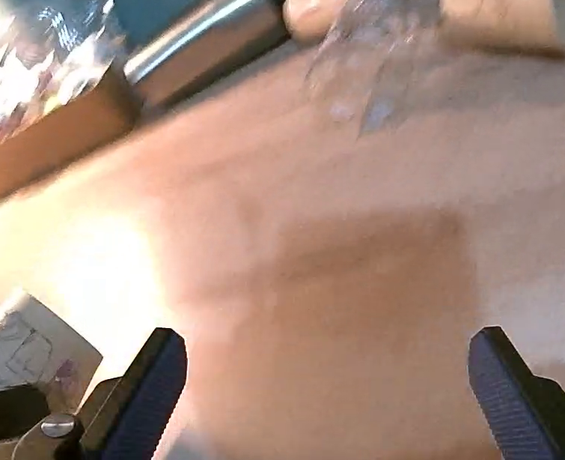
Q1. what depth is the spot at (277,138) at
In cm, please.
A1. about 32.2 cm

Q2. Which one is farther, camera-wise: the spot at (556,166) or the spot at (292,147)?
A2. the spot at (292,147)

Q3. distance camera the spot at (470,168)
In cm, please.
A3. about 22.4 cm

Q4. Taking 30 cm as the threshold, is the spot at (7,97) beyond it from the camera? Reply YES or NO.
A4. YES

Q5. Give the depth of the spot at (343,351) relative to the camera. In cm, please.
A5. about 19.3 cm

